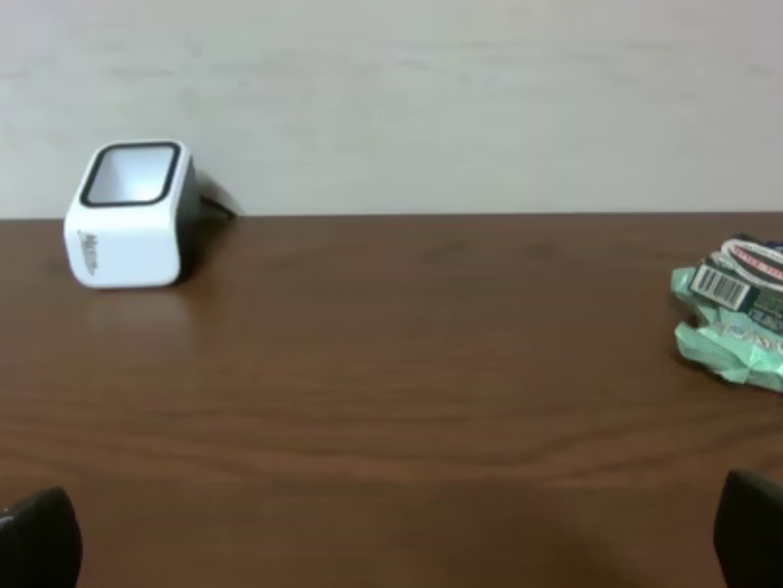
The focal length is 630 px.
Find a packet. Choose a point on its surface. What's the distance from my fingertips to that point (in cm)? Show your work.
Where the fingertips would meet: pixel (382, 539), depth ~ 9.5 cm
Packet: pixel (743, 351), depth ~ 36.8 cm
Forward = object depth - fingertip depth = 36.8 - 9.5 = 27.3 cm
Right of the fingertips ~ 21.3 cm
Down from the fingertips ~ -1.0 cm
Straight-line distance = sqrt(forward**2 + right**2 + down**2) = sqrt(27.3**2 + 21.3**2 + (-1.0)**2) = 34.6 cm
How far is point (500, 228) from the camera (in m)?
0.588
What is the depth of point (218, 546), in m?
0.294
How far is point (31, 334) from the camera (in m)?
0.454
